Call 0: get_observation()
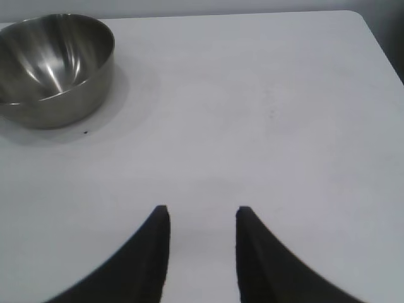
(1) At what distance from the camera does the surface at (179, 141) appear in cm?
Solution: Around 44.1 cm.
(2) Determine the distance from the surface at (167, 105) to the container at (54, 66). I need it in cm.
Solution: Estimated: 20.5 cm.
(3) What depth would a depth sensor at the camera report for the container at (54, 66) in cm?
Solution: I'd estimate 53.0 cm.
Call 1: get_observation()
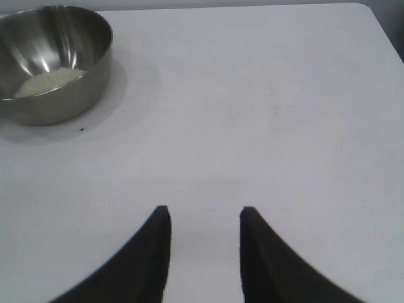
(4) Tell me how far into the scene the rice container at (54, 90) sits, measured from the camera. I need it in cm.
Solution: Its depth is about 37.7 cm.
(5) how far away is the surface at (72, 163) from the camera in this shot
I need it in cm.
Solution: Maybe 42.6 cm.
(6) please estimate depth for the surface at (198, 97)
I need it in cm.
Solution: Approximately 49.0 cm.
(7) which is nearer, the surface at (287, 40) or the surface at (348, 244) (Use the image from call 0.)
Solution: The surface at (348, 244) is nearer the lens.
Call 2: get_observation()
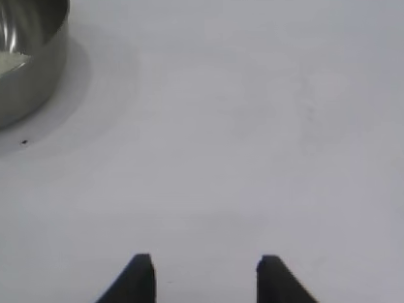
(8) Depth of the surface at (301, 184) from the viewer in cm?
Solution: 41.0 cm or so.
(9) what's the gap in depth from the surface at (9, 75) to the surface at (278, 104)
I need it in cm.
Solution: 8.5 cm.
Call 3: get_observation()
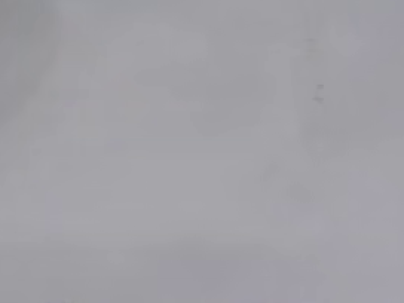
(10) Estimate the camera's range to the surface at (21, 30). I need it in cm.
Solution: Around 51.6 cm.
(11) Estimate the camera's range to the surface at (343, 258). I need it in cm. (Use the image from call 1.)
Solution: Looks like 32.9 cm.
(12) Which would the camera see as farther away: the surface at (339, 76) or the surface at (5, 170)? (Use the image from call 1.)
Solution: The surface at (339, 76) is the more distant one.
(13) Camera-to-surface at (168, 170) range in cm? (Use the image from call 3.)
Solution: 43.0 cm from the camera.
